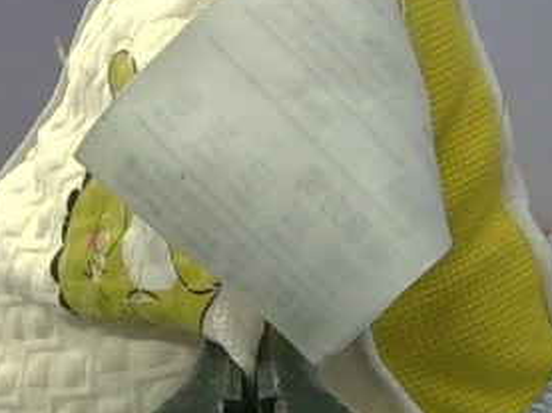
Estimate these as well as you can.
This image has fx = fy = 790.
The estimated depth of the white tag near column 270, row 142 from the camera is 11.7 cm.
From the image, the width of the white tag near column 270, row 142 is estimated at 5.1 cm.
